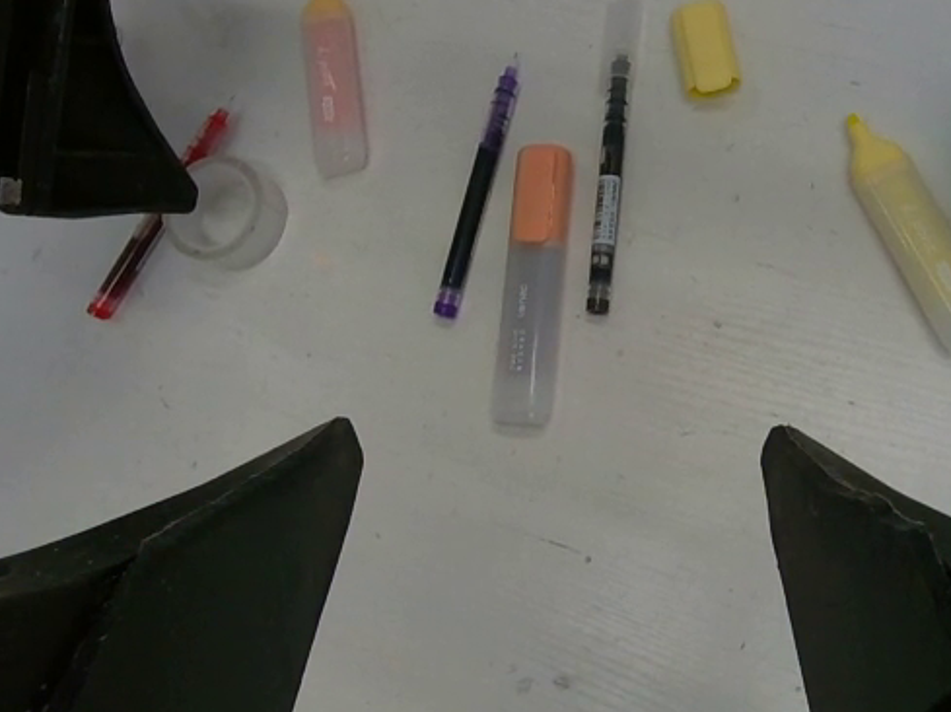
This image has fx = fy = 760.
From the wrist camera view, is the yellow cap located at column 701, row 24 on the gripper's left side? Yes or no? no
Compute the distance along the gripper's forward axis from the finger tips to the purple pen located at column 506, row 88. Roughly is fine. ~22 centimeters
How far across, left or right, is the yellow marker located at column 944, row 279 from the jaws? Roughly is fine. 14 centimeters to the right
teleop check: sideways distance from claw to the black pen located at column 623, row 24? Roughly is fine. 2 centimeters to the right
Quick one: lateral offset from the jaws to the orange highlighter located at column 524, row 395? Roughly is fine. 2 centimeters to the left
